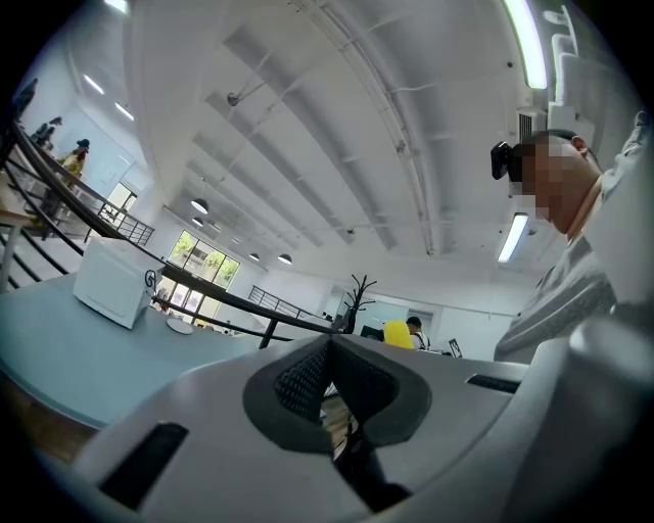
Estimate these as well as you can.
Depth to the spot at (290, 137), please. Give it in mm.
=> 2415 mm
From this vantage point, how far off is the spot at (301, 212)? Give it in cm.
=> 473.9 cm
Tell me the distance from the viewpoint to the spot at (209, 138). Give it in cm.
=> 270.7 cm
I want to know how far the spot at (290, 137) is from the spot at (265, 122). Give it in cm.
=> 59.2 cm
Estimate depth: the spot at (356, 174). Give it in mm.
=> 2690 mm
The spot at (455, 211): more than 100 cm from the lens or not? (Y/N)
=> Y
